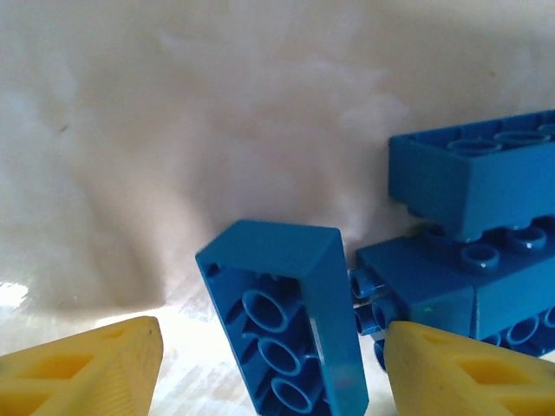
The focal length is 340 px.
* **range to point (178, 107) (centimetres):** 8.4
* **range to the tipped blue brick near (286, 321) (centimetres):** 7.4
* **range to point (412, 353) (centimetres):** 7.8
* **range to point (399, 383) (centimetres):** 8.6
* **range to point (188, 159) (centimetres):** 8.9
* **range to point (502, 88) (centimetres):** 10.6
